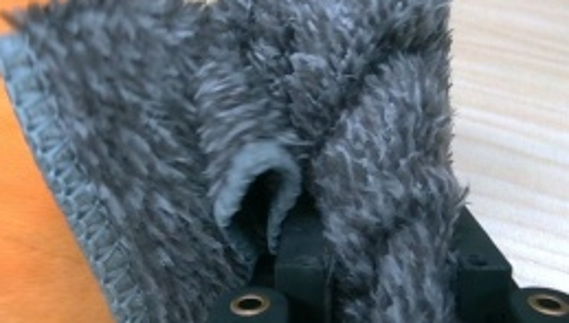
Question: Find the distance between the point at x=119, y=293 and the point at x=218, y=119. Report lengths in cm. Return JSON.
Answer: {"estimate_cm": 4}

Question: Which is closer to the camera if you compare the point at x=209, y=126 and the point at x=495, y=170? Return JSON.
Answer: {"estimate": "point at x=209, y=126"}

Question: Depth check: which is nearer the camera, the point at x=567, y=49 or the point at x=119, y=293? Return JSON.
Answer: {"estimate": "point at x=119, y=293"}

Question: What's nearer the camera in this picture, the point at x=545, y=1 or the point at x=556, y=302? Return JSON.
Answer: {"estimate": "point at x=556, y=302"}

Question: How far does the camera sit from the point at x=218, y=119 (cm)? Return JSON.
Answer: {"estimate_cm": 9}

